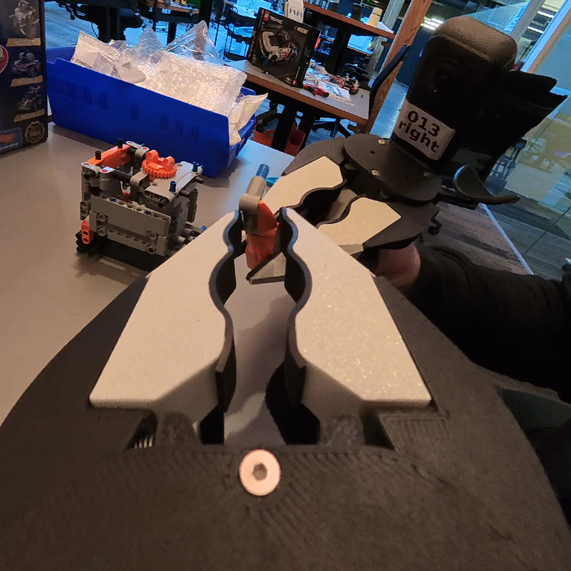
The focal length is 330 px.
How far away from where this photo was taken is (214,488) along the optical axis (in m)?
0.05

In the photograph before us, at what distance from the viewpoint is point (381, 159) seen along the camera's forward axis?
0.730 ft

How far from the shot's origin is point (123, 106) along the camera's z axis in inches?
16.58

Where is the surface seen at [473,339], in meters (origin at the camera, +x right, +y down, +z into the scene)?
(0.188, 0.050, 0.356)

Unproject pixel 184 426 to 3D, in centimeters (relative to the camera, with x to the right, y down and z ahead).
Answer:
(-1.8, 2.4, 6.0)

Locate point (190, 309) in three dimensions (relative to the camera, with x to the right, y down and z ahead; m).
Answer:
(-0.025, 0.005, 0.083)

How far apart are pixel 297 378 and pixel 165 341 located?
3.1 centimetres

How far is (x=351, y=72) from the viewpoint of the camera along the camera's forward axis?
2.87 meters

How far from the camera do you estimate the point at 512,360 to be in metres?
0.36

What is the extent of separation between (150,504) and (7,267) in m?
0.31

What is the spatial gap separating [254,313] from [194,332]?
0.817 ft

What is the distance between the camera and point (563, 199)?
365.5 centimetres

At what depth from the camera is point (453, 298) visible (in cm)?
33.8

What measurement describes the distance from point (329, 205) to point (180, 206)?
0.462 ft

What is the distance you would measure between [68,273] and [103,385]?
27.2cm

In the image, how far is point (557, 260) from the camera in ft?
9.07

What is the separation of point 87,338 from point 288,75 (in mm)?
1792

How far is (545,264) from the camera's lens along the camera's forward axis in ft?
8.64
